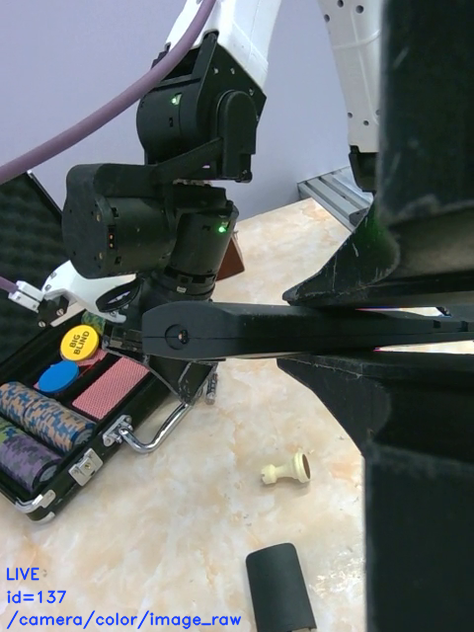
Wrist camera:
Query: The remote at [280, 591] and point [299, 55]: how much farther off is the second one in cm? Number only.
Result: 47.0
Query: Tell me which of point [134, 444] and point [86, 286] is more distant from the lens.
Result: point [134, 444]
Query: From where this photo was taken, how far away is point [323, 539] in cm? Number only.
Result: 30.8
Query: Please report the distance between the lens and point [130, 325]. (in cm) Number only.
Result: 34.6
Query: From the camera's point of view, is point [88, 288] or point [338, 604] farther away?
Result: point [88, 288]
